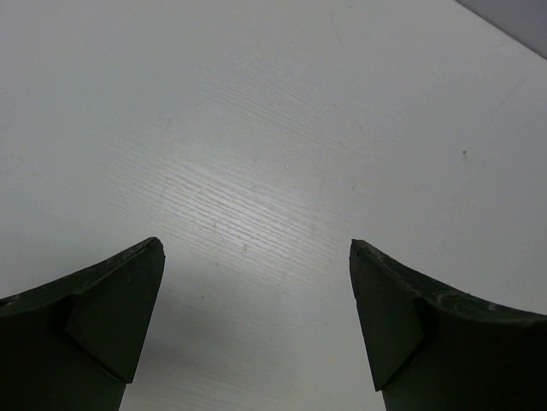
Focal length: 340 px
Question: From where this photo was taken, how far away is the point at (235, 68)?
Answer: 30.2 cm.

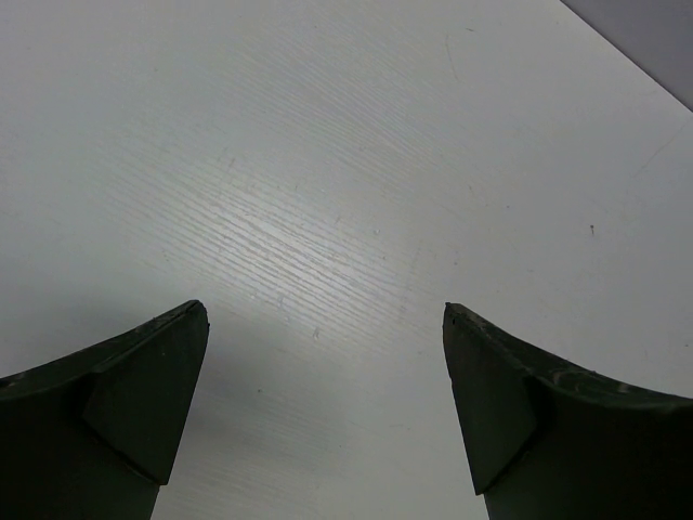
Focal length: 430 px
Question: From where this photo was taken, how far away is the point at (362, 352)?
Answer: 29.4 cm.

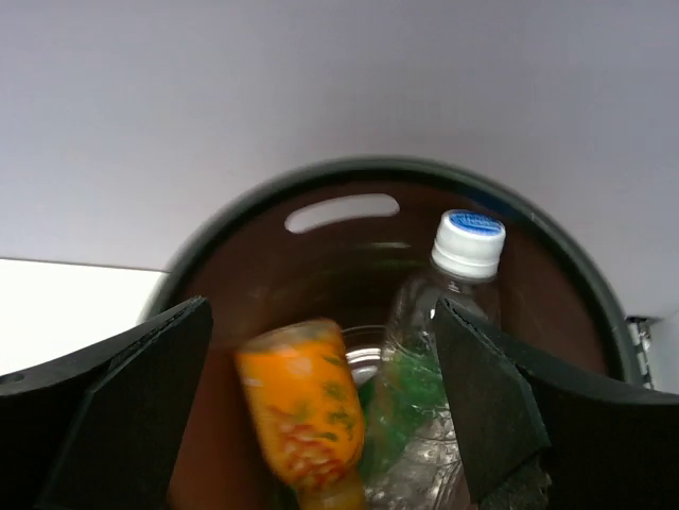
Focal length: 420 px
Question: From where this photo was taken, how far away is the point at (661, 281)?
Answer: 35.2 cm.

